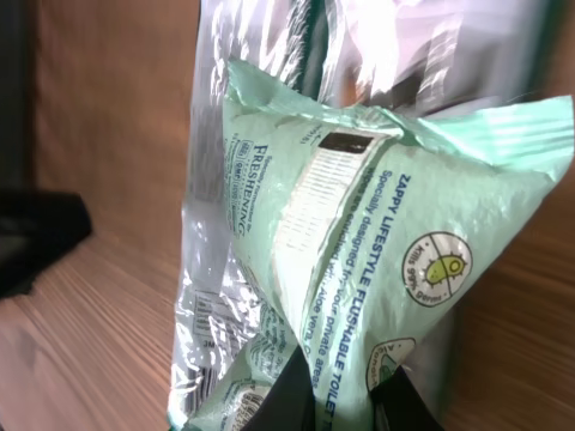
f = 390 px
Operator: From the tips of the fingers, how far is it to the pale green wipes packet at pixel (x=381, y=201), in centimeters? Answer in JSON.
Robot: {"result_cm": 4.4}
